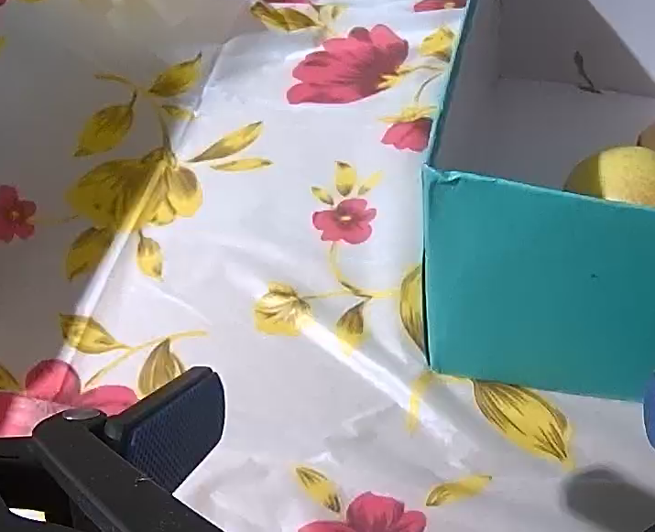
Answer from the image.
Q: Could you work out the distance between the spot at (210,70) and the spot at (311,413) (cm)? No need to be exact.
A: 23 cm.
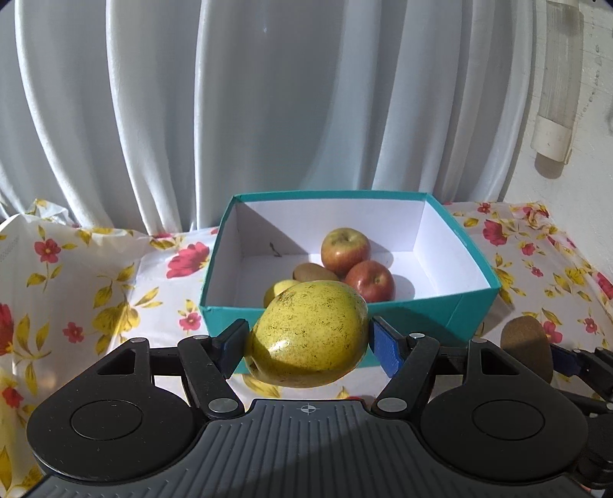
Q: Could you work out the distance between the spot at (462,67) and the spot at (124,148) (cm)? No need to be exact.
A: 61 cm.
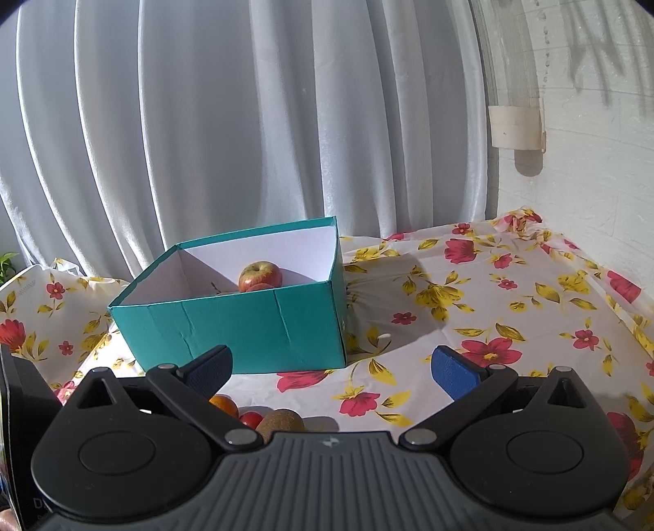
Q: Could you work out the distance between the spot at (183,359) and the spot at (437,364) (cm)? No need to be exact.
A: 31 cm.
